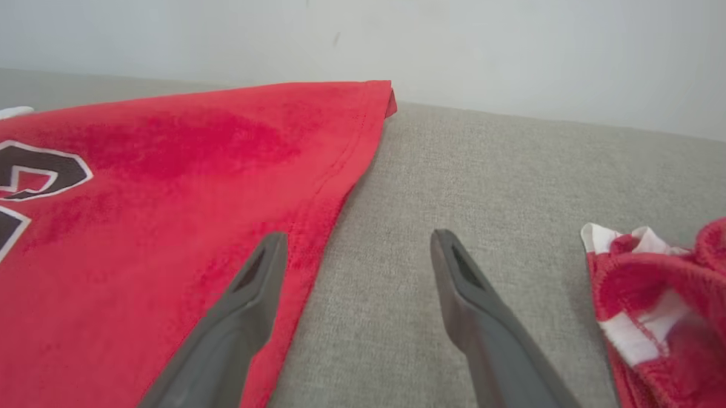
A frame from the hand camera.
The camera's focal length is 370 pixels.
How far is pixel (598, 304) from where the picture was taken? I need it in centimetres. A rough figure will do. 13
How far from pixel (355, 394) is pixel (420, 181)? I need it in centimetres. A rough figure will do. 13
From the camera, how far is pixel (640, 48)? I need it in centimetres. A rough figure will do. 37
which one is more distant pixel (420, 181) or pixel (666, 101) pixel (666, 101)
